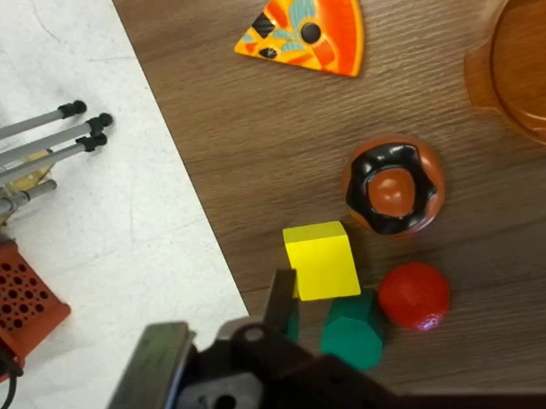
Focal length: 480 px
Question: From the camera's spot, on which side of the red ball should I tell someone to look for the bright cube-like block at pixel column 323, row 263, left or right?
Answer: Left.

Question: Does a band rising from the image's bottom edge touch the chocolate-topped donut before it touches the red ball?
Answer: No.

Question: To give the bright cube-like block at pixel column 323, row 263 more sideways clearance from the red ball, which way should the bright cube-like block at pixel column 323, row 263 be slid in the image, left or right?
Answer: Left.

